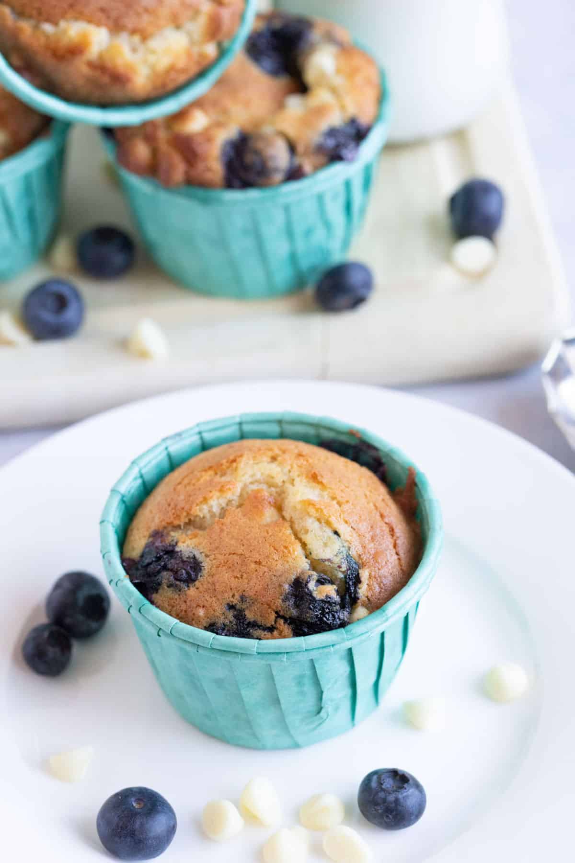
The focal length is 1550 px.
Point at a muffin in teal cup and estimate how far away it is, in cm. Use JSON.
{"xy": [271, 571], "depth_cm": 30.9}
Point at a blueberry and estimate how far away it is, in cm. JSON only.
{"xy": [163, 566], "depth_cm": 31.5}
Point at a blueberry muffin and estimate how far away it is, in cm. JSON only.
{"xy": [273, 538], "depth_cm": 31.3}
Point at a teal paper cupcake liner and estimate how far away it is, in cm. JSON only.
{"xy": [270, 667], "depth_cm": 30.2}
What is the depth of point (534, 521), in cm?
36.0
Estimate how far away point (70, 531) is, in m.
0.37
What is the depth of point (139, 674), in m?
0.34
